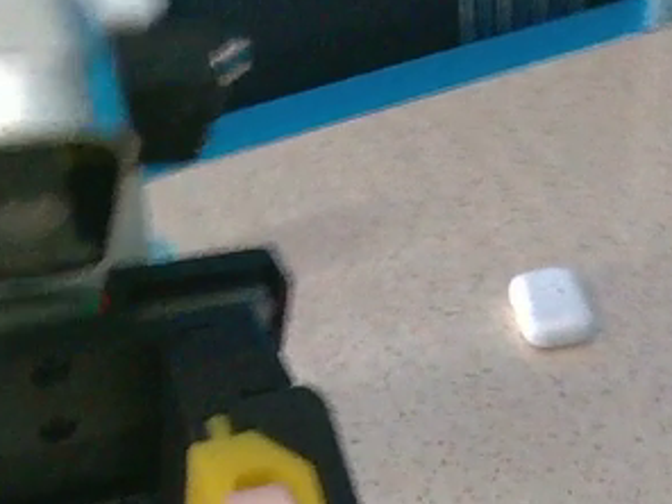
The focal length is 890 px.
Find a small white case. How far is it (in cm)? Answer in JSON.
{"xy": [552, 312], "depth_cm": 54.4}
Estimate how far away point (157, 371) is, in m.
0.16
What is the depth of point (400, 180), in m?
0.67
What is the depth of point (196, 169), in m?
0.70
